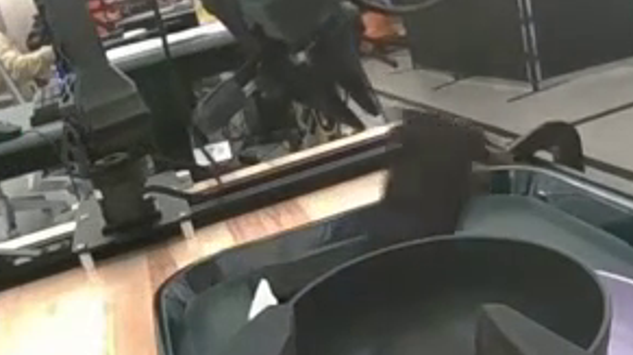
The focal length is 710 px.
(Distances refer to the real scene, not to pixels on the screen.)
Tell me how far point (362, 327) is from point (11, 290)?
0.49 m

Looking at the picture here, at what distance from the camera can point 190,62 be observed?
1.22m

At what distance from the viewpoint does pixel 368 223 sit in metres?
0.64

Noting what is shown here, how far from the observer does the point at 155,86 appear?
1.21m

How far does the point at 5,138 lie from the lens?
1.24m

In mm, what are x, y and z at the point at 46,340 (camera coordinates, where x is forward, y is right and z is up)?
(590, -229, -139)

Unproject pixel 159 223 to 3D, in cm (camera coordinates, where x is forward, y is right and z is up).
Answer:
(76.7, -17.1, -5.1)

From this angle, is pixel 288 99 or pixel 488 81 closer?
pixel 288 99

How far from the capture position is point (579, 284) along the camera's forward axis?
315 millimetres

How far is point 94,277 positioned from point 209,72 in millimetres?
611

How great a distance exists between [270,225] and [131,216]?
15.7cm

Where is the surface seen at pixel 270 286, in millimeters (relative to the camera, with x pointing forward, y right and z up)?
(581, -38, -91)

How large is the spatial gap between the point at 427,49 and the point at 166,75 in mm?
3601

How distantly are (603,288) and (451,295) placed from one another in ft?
0.32

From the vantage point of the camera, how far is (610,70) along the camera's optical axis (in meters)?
4.12

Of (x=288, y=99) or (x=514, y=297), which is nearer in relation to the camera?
(x=514, y=297)

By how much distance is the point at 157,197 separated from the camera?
809mm

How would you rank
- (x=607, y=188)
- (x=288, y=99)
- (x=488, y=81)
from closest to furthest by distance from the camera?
1. (x=288, y=99)
2. (x=607, y=188)
3. (x=488, y=81)

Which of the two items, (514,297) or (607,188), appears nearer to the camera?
(514,297)

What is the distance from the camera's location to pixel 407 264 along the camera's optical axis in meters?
0.38

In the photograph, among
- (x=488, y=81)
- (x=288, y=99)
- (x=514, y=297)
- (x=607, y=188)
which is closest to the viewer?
(x=514, y=297)

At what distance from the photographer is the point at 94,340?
1.866 feet

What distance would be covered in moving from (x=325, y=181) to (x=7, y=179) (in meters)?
0.70
